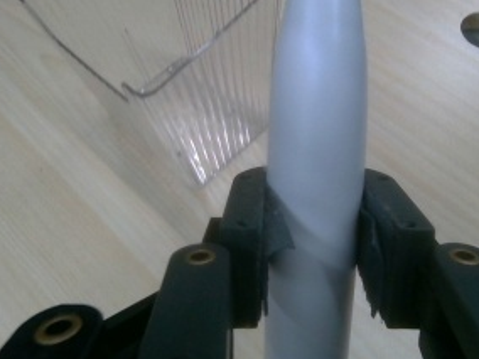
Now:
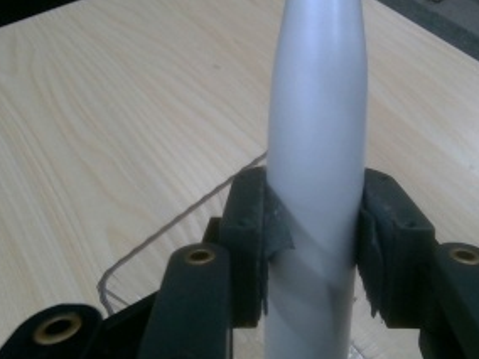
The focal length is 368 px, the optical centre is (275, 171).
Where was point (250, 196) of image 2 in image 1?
on the gripper
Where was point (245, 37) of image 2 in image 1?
out of view
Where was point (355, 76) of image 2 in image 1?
moved
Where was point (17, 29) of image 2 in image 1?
out of view
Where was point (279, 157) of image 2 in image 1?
moved
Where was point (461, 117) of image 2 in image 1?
out of view
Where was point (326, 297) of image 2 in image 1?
moved
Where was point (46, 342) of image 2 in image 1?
on the gripper
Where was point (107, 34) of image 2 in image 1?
out of view
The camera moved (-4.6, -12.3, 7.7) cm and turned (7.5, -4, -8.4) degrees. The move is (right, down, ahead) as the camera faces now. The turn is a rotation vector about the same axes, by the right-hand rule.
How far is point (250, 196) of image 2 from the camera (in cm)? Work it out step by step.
Match in image 1: it moves with the camera, so can't triangulate
Depth by eye ≈ 8.6 cm
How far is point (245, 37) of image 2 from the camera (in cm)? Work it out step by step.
Match in image 1: out of view, so can't triangulate
Depth by eye ≈ 36.9 cm
